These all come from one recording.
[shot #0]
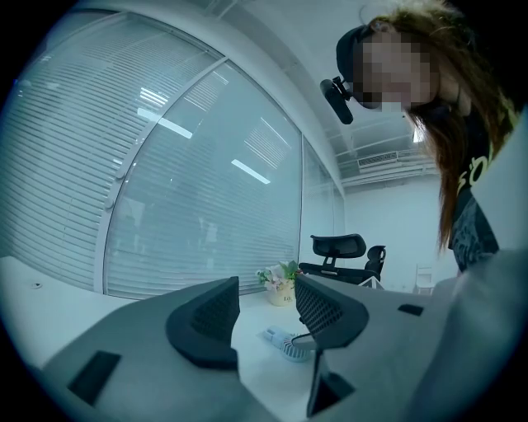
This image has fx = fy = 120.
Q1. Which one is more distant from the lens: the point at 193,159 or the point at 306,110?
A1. The point at 306,110.

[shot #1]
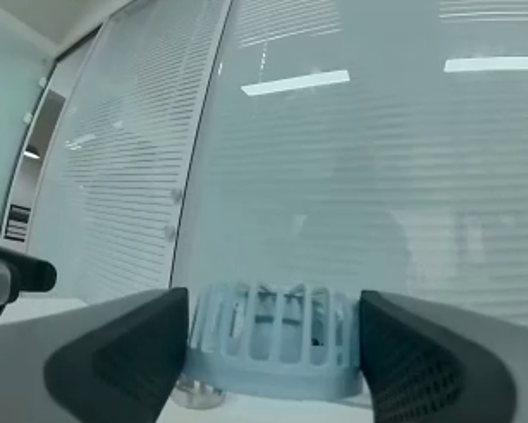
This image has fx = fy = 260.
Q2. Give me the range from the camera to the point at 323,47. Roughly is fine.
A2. 0.55 metres.

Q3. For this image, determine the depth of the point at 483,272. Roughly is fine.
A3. 0.35 metres.

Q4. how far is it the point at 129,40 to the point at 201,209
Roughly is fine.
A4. 1.07 metres.

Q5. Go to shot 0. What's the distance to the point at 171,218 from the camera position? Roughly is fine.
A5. 0.38 metres.

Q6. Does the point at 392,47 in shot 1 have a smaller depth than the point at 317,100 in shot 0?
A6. Yes.

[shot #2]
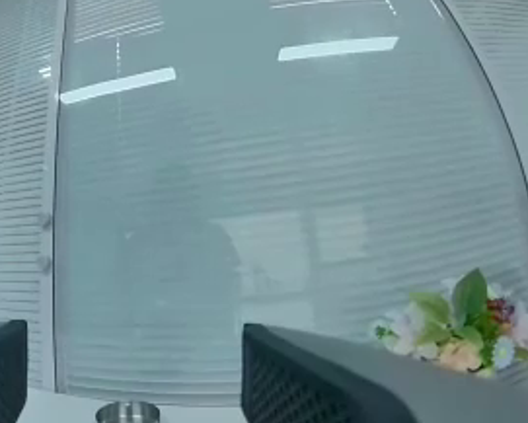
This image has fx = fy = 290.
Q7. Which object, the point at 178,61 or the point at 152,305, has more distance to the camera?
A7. The point at 178,61.

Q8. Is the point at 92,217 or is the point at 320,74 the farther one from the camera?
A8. The point at 320,74.

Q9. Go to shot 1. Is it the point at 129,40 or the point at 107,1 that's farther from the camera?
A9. The point at 107,1.

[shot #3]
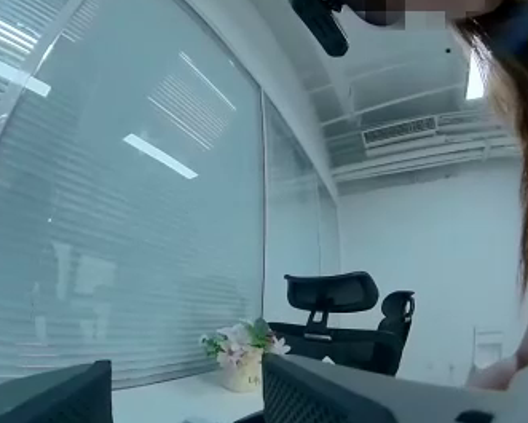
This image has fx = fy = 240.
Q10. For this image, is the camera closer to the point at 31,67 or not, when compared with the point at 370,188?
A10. Yes.

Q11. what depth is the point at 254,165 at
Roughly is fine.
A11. 1.22 metres.

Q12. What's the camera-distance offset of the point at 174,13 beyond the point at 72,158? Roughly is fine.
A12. 0.46 metres.

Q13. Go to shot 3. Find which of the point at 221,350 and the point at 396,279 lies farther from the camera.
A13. The point at 396,279.

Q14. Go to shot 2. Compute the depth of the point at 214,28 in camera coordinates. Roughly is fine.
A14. 0.65 metres.

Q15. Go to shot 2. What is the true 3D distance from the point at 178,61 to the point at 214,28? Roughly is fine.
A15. 0.13 metres.

